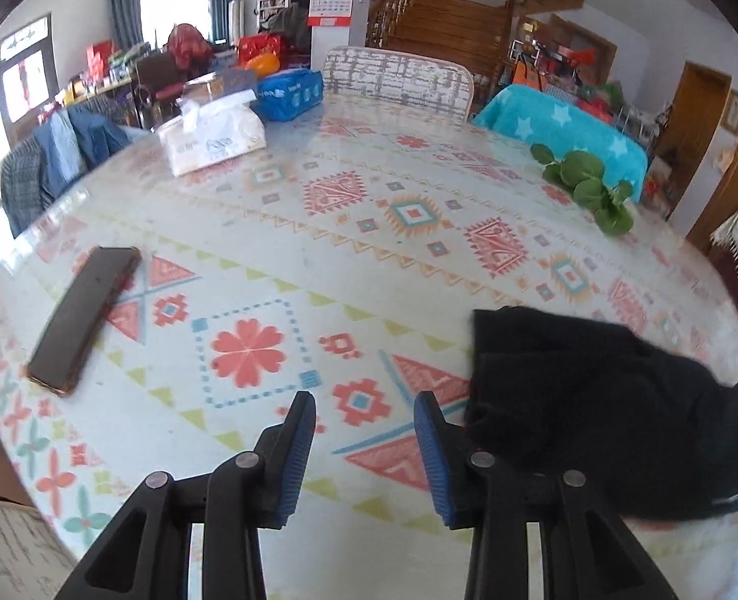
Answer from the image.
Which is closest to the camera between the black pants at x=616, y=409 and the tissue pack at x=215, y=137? the black pants
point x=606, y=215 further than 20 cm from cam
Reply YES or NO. YES
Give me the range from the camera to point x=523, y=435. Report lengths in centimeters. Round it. 17 cm
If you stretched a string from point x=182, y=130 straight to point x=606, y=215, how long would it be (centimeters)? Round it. 67 cm
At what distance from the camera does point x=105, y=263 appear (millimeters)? 232 mm
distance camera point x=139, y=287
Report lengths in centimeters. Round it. 23 cm
